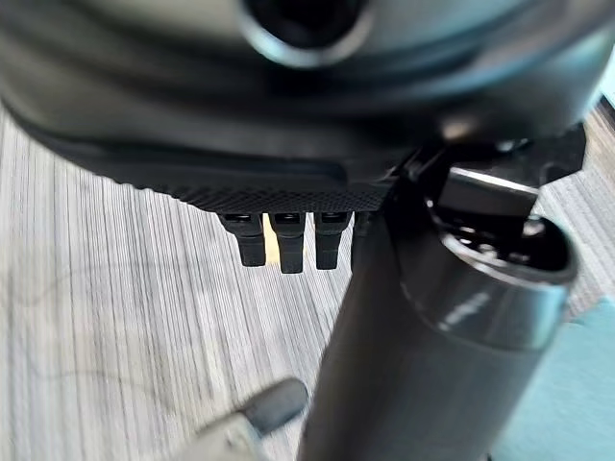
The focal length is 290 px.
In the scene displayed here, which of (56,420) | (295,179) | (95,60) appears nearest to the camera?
(95,60)

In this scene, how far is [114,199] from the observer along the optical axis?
0.61 m

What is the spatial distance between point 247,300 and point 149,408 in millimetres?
259

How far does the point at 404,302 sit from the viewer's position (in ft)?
0.20

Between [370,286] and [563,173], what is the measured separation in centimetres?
4.7

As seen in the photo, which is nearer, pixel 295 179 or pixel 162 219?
pixel 295 179

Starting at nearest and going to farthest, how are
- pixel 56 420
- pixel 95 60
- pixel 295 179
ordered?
pixel 95 60 → pixel 295 179 → pixel 56 420

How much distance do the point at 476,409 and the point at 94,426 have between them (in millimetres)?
707

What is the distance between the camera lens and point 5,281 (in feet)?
1.84

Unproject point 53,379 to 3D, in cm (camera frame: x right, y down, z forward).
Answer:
(-49.6, 25.5, 53.3)

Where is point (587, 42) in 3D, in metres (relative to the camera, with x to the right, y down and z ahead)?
(0.038, -0.029, 0.041)

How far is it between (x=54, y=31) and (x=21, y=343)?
0.76 m

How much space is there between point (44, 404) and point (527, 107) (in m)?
0.79

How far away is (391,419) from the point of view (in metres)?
0.07

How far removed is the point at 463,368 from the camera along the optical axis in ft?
0.19

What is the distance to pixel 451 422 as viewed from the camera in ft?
0.22

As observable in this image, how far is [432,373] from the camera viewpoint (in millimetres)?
61

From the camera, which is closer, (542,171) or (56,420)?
(542,171)

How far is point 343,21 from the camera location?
40mm

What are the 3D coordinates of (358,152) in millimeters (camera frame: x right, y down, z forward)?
(7, -17, 55)

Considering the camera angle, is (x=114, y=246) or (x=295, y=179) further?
(x=114, y=246)

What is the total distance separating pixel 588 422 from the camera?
1.488 ft

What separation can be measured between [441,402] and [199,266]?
60.0 cm
